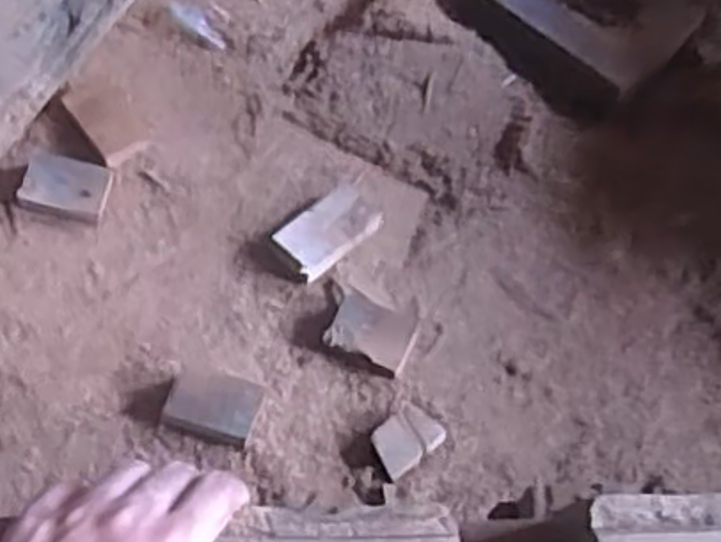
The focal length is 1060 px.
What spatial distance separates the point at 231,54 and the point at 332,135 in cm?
13.1

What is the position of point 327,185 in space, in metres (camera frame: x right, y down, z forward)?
(-0.030, -0.077, 0.956)

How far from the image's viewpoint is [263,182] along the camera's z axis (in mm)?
940

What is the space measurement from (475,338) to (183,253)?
0.259 metres

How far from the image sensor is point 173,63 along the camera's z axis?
100.4 centimetres

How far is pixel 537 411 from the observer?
86.2 cm

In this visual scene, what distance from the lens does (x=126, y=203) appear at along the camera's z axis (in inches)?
37.22

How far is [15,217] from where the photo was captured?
0.917m

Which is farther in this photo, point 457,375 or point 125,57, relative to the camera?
point 125,57

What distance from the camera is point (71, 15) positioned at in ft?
3.136

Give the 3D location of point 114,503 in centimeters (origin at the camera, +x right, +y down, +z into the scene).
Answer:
(-8.9, 8.4, 38.6)

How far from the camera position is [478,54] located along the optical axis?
0.989 m

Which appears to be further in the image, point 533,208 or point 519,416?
point 533,208

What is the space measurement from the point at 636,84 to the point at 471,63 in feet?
0.495

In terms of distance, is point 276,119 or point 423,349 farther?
point 276,119

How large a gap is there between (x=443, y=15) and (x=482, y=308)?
11.47 inches

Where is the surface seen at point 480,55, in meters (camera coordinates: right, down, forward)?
(0.111, -0.200, 0.988)

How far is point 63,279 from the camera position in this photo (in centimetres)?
89.5

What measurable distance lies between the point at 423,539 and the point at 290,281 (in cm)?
50.4

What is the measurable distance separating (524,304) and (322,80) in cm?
28.2

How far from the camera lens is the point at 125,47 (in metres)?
0.998
